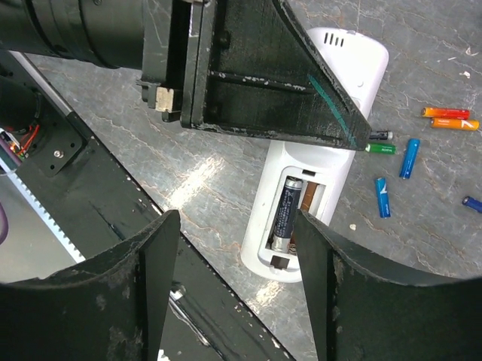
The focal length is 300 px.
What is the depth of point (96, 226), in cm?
37.4
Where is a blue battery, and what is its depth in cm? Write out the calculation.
Location: (414, 143)
Opposite edges: (404, 178), (415, 138)
Size in the image = √((415 − 404)² + (178 − 138)²) = 41 px
True size ≈ 4.4 cm
Depth = focal length × true size ÷ size in the image = 300 × 4.4 ÷ 41 = 32.2 cm
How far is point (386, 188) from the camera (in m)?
0.320
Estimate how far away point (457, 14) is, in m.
0.316
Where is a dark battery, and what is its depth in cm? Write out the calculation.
Location: (291, 189)
Opposite edges: (278, 250), (294, 177)
Size in the image = √((294 − 278)² + (250 − 177)²) = 75 px
True size ≈ 4.3 cm
Depth = focal length × true size ÷ size in the image = 300 × 4.3 ÷ 75 = 17.2 cm
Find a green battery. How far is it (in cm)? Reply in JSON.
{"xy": [387, 150], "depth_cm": 31.3}
